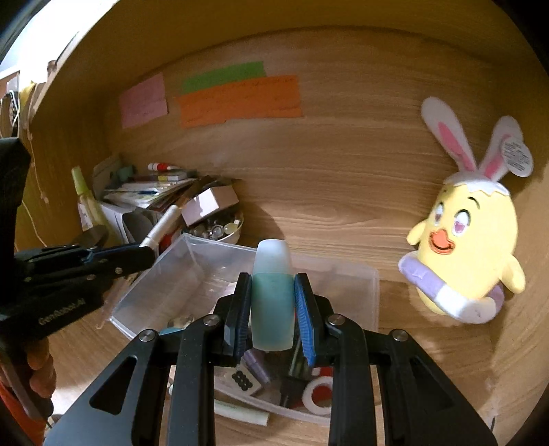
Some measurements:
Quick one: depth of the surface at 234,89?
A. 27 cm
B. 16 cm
A
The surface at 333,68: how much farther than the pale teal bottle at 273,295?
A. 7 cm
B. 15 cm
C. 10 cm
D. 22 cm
C
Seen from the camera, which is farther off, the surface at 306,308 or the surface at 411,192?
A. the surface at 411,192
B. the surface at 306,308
A
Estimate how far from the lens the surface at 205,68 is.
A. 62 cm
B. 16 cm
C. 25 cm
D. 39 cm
C
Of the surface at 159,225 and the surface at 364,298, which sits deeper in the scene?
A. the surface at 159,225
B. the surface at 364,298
B
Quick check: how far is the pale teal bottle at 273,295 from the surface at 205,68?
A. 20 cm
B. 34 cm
B
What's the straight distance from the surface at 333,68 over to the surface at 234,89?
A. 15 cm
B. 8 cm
A
